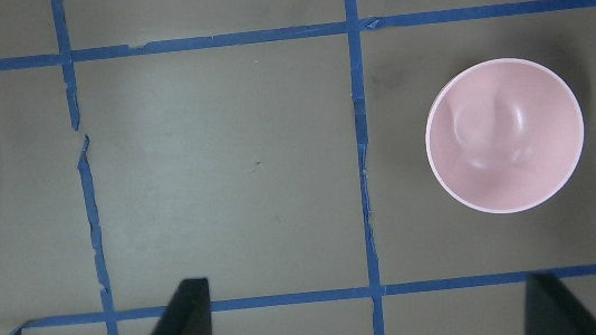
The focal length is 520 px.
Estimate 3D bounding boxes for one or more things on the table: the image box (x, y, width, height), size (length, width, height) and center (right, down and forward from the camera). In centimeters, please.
- pink bowl: [426, 58, 158, 155]; [11.7, 10.8, 5.2]; [16.3, -2.6, 41.4] cm

